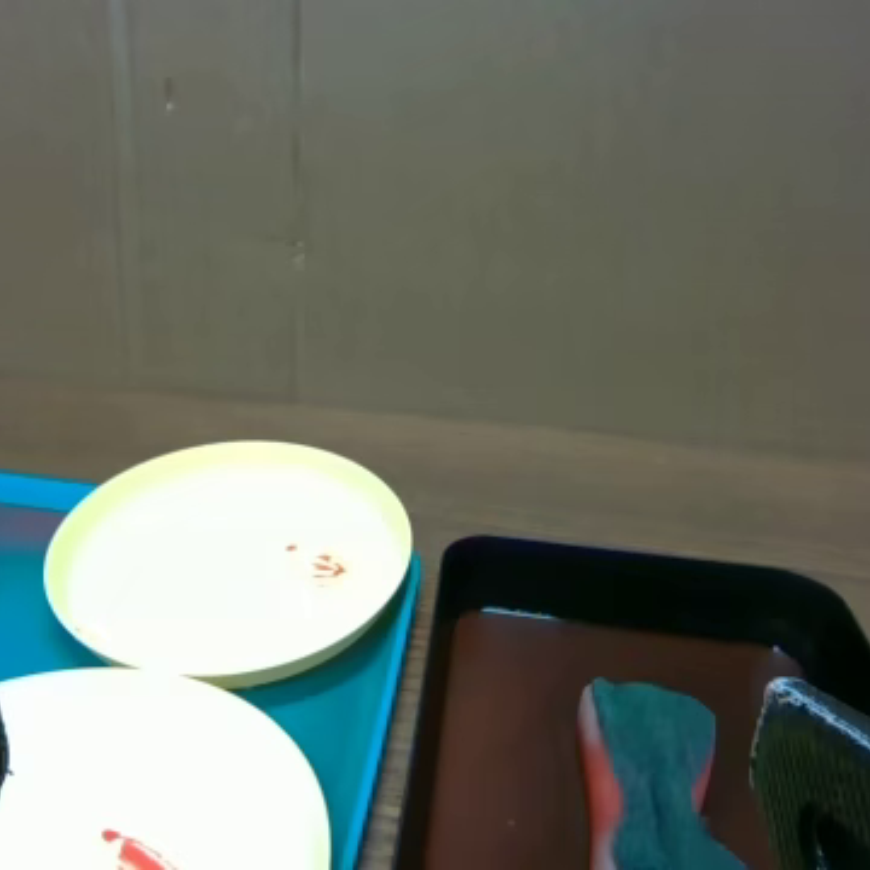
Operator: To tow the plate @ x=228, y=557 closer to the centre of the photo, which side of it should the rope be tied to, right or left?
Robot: right
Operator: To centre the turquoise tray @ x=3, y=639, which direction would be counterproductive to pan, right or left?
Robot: right
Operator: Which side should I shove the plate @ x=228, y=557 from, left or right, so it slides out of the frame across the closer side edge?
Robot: right
